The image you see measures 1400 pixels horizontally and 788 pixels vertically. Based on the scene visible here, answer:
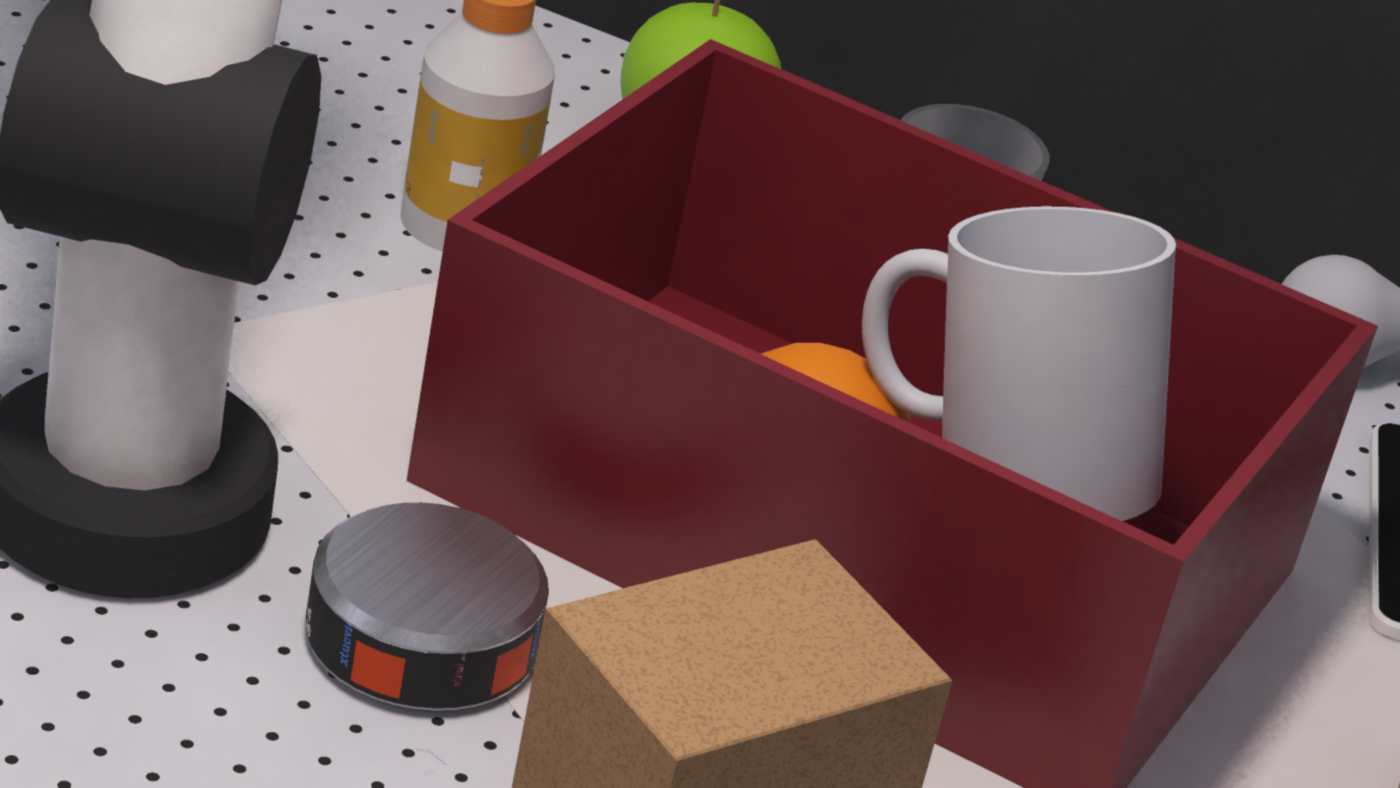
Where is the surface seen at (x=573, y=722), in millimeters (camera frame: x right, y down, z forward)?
(-41, 108, 1089)

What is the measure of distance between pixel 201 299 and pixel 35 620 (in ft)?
0.431

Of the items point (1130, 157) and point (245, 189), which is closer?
point (245, 189)

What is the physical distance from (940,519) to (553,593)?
0.163 m

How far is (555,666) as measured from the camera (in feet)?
3.582

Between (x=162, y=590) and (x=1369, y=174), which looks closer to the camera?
(x=162, y=590)

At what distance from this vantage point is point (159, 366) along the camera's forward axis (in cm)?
116.9

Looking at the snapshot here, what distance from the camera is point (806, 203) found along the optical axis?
1.381m

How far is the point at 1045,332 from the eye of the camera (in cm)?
117.8

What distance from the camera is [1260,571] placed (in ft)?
4.188

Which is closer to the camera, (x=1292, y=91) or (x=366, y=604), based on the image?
(x=366, y=604)

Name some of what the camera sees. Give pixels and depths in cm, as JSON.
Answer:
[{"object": "bottle", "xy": [475, 112], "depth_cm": 139.3}, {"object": "mug", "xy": [1047, 348], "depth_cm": 118.0}]

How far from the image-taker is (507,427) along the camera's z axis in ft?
4.110

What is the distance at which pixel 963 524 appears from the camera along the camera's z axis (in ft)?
3.826

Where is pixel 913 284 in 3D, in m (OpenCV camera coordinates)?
(0.088, -0.045, 1.372)

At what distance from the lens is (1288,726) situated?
4.137 ft

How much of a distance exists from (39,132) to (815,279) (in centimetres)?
39.1

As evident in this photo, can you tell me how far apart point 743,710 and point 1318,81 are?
31.74 inches
